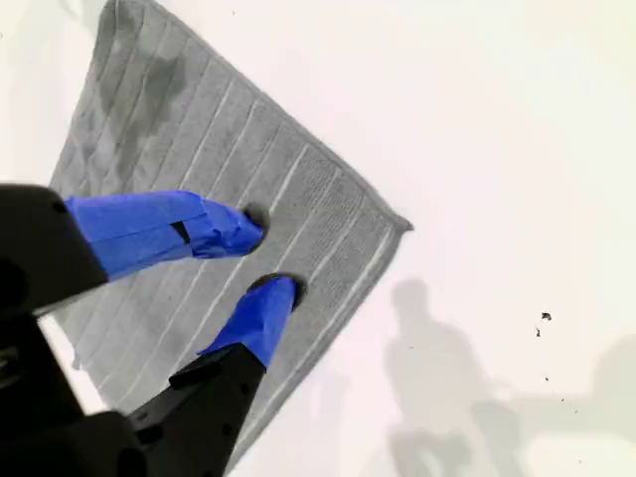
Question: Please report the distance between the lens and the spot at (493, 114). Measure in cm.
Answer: Approximately 21.2 centimeters.

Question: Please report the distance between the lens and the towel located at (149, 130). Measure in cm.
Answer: Approximately 32.5 centimeters.

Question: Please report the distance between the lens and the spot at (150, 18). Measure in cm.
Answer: Approximately 32.8 centimeters.

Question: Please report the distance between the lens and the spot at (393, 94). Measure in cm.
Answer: Approximately 23.8 centimeters.

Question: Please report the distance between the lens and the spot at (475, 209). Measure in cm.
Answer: Approximately 21.7 centimeters.

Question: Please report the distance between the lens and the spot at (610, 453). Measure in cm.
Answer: Approximately 19.0 centimeters.

